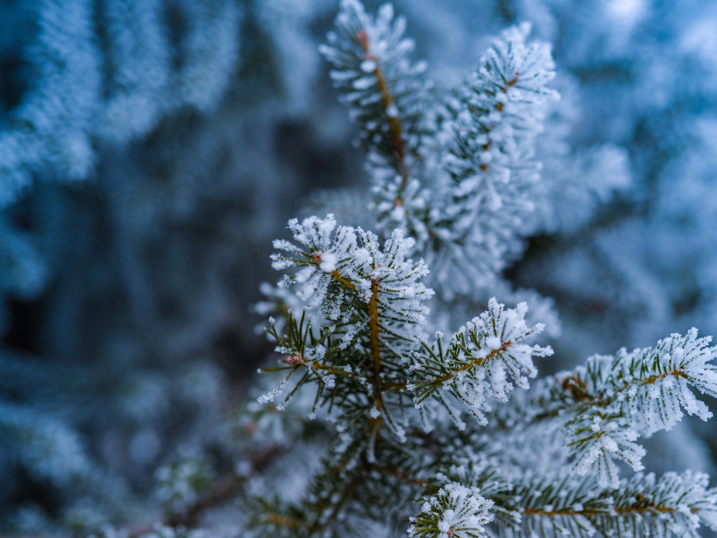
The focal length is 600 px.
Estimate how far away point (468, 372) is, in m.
0.146
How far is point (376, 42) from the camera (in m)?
0.191
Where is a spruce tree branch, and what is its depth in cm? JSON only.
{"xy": [388, 106], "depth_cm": 19.8}
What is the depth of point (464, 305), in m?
0.227
